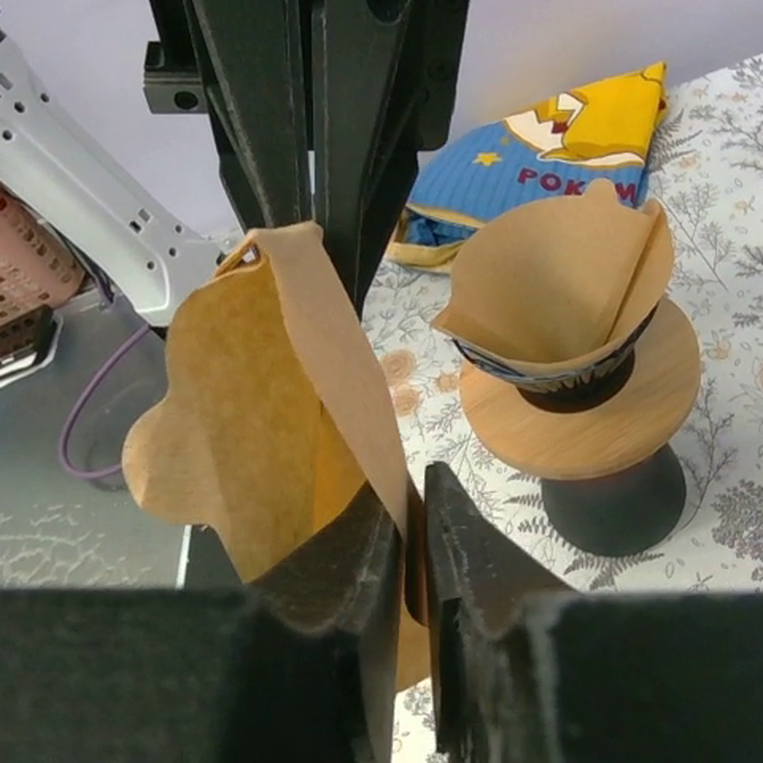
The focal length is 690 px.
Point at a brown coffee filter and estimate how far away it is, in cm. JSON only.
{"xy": [563, 269], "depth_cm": 32.4}
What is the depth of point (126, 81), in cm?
69.4
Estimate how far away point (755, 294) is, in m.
0.503
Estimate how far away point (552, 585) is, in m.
0.079
